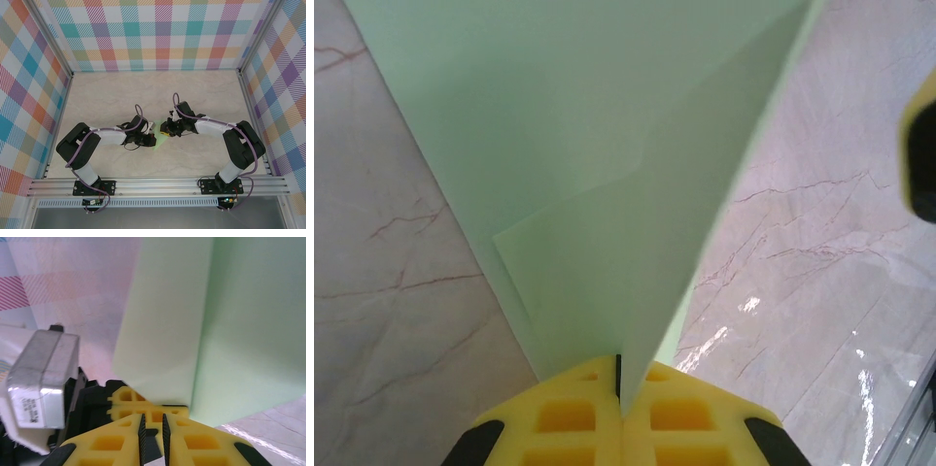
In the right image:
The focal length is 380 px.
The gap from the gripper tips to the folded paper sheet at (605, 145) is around 5.8 centimeters.
